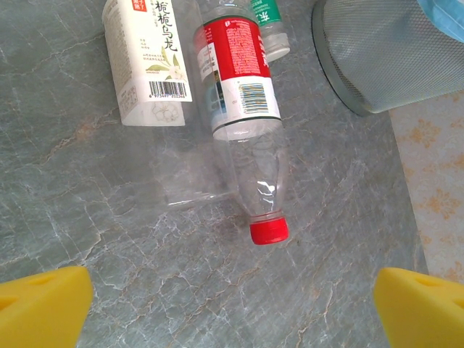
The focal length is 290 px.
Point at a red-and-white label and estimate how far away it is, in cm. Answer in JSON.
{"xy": [235, 47], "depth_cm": 23.3}
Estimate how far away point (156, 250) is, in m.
0.216
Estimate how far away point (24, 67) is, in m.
0.184
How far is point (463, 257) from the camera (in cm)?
53.1
